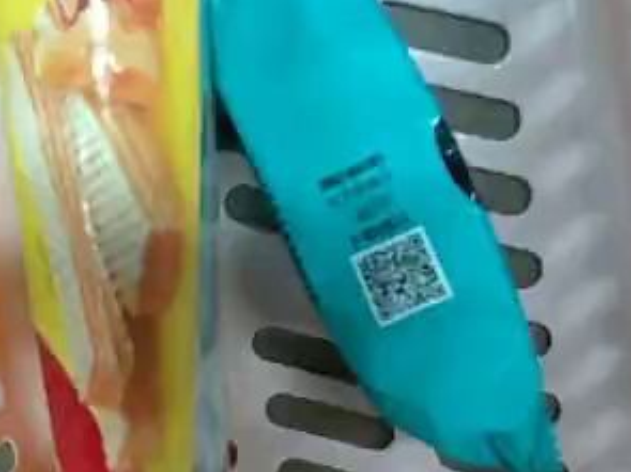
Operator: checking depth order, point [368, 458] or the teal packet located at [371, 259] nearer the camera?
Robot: teal packet located at [371, 259]
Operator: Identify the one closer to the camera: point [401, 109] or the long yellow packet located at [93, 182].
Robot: long yellow packet located at [93, 182]
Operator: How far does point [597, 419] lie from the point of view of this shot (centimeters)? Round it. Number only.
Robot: 22
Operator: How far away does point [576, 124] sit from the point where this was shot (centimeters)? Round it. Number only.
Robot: 20
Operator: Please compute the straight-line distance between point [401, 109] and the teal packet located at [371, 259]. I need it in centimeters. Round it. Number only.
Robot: 3
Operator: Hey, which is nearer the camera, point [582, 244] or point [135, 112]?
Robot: point [135, 112]
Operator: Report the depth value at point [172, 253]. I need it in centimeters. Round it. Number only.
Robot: 10
